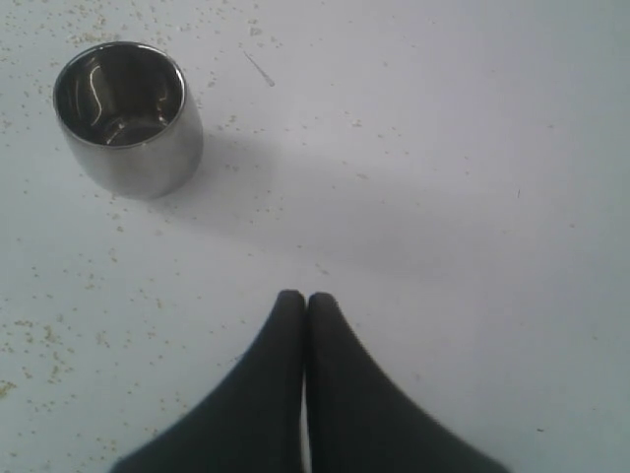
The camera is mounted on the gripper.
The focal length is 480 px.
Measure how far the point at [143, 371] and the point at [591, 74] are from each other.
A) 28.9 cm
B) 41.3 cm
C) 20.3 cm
B)
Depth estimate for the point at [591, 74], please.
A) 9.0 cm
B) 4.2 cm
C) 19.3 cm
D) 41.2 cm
D)
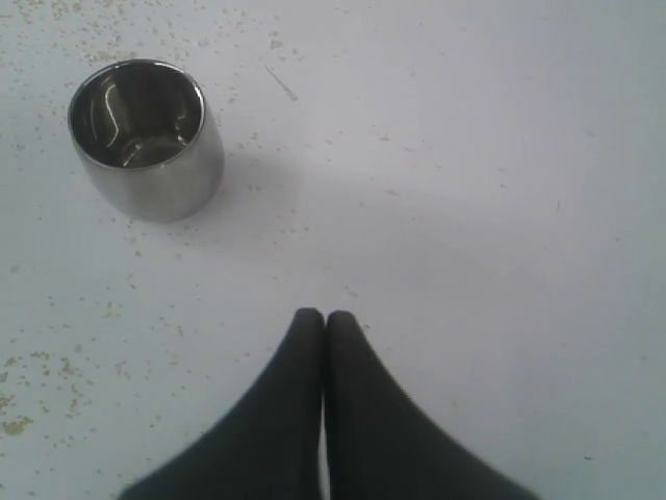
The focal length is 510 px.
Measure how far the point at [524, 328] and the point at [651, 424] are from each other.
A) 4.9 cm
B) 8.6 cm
B)
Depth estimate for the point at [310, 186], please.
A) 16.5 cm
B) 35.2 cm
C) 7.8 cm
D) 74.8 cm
B)
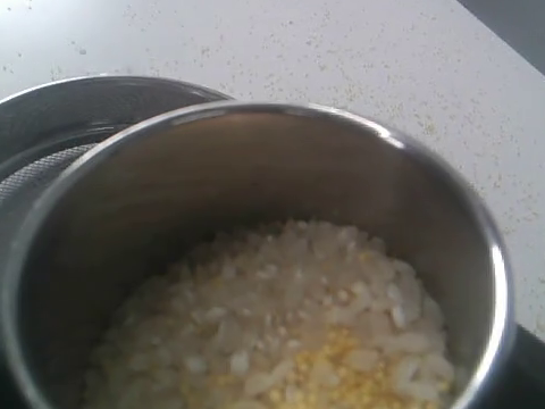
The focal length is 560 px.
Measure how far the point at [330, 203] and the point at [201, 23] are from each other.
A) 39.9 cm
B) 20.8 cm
A)
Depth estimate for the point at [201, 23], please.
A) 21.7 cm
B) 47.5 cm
B)
